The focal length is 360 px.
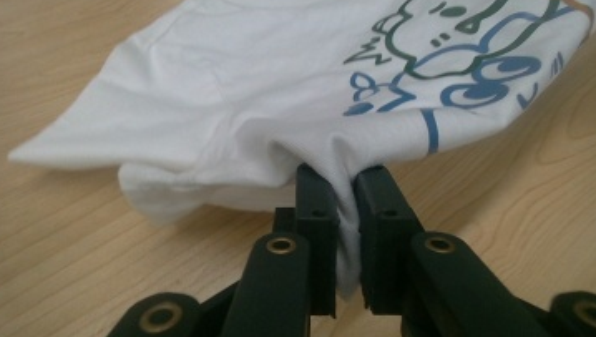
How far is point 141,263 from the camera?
16.2cm

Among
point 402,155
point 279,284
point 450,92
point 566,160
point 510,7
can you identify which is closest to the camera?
point 279,284

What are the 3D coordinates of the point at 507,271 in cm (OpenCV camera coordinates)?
(9.2, 4.5, 15.7)

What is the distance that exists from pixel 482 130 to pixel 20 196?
20.8 cm

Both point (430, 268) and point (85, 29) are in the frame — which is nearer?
point (430, 268)

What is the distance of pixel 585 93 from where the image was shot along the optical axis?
0.211m

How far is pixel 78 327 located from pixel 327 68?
170 mm

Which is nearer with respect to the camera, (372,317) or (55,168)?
(372,317)

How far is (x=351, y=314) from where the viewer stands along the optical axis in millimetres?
148

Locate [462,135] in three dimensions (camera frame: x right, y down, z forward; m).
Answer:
(0.046, -0.009, 0.099)

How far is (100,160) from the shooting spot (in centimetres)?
17.4

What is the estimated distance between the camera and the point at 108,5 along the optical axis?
264 mm

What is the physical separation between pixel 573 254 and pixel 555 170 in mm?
46

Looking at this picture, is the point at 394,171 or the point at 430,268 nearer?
the point at 430,268

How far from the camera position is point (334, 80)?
18.1 centimetres

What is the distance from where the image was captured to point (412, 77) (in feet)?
0.535

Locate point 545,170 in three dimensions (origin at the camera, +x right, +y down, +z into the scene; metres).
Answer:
(0.128, 0.001, 0.184)

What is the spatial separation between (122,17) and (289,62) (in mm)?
135

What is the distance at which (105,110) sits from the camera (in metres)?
0.196

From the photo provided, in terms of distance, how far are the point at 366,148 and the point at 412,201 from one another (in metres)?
0.090

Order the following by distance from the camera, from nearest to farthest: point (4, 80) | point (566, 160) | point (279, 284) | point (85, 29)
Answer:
point (279, 284) → point (566, 160) → point (4, 80) → point (85, 29)

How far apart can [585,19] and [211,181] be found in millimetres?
152

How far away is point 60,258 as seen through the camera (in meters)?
0.163
